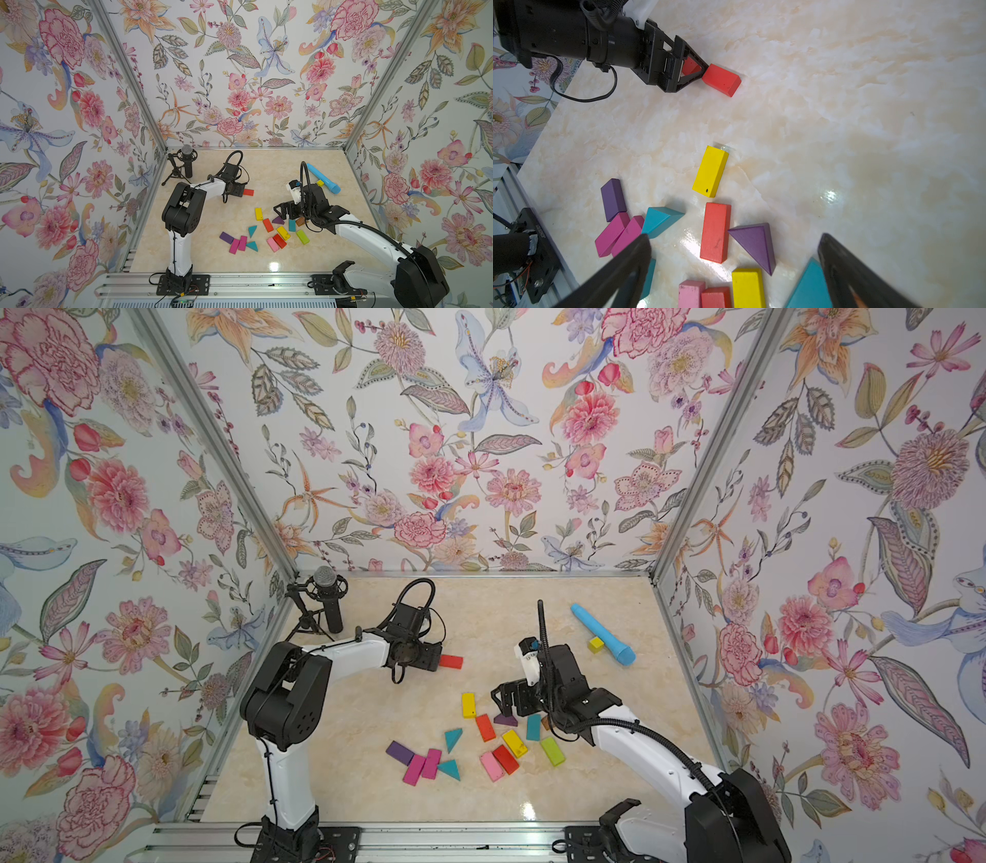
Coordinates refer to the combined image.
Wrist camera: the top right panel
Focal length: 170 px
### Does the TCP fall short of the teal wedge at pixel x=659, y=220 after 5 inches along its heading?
no

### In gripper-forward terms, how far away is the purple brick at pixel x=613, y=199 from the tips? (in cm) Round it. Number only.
15

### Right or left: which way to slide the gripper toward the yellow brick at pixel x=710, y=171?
left

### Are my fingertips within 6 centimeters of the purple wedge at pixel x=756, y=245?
no

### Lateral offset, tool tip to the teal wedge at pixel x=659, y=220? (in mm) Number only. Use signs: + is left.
+98

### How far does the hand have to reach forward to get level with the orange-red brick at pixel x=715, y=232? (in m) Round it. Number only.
0.08

